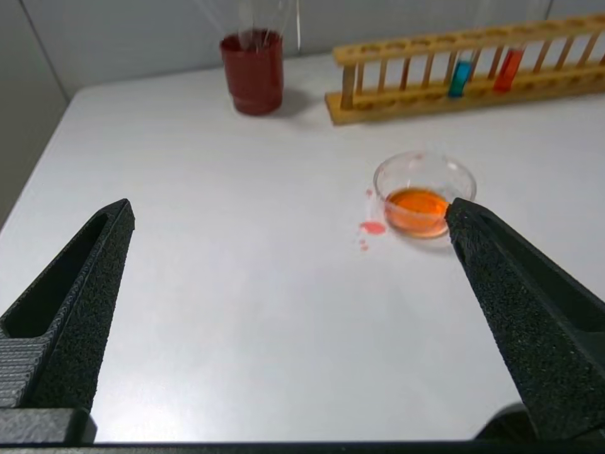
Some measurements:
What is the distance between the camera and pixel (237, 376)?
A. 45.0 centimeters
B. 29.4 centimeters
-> B. 29.4 centimeters
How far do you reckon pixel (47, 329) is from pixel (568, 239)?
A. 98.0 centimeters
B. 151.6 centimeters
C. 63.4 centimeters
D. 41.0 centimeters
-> D. 41.0 centimeters
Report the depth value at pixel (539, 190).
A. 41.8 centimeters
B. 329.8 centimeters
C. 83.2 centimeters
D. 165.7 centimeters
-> A. 41.8 centimeters
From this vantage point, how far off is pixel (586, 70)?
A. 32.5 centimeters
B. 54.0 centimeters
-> B. 54.0 centimeters
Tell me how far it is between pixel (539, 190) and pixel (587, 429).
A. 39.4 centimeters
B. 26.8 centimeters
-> A. 39.4 centimeters
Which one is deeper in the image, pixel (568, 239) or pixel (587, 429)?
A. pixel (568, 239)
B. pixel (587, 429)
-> A. pixel (568, 239)
